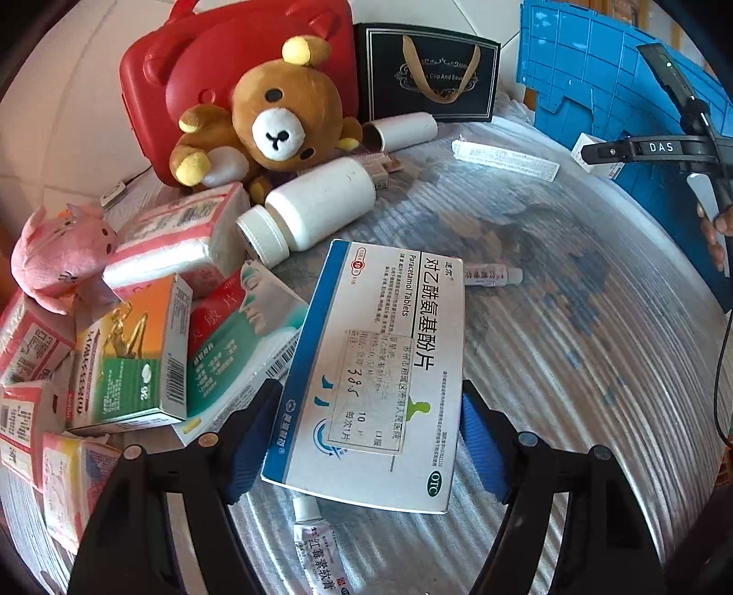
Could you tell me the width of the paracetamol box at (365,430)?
6.8 cm

